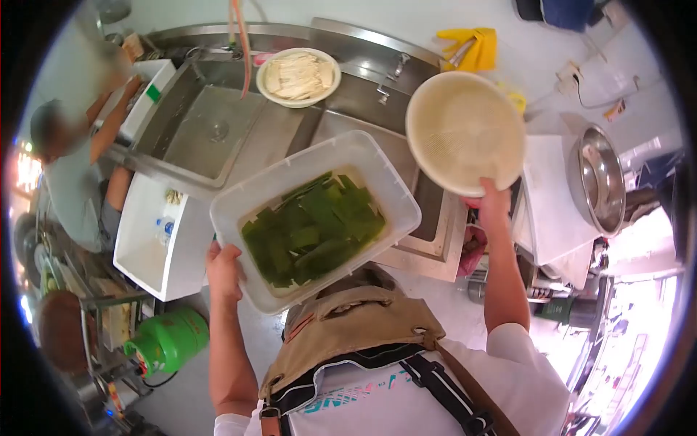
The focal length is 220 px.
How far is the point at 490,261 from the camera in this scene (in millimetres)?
360

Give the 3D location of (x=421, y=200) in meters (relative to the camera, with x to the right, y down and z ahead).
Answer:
(0.272, -0.046, 0.821)

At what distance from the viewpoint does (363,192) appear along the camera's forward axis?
589 millimetres

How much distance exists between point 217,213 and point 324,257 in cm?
26.3

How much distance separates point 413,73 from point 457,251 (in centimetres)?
62.9

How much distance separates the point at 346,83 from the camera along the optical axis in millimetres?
797

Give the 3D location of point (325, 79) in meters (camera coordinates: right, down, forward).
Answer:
(-0.072, -0.389, 0.574)

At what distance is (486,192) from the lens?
1.218ft

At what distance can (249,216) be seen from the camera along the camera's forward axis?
1.627ft

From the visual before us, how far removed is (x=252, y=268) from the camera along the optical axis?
0.433 metres

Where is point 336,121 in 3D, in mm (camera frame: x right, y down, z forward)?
(-61, -416, 974)

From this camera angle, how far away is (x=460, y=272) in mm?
1197

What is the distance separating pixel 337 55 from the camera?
67.4 cm

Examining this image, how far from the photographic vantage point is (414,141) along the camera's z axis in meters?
0.457
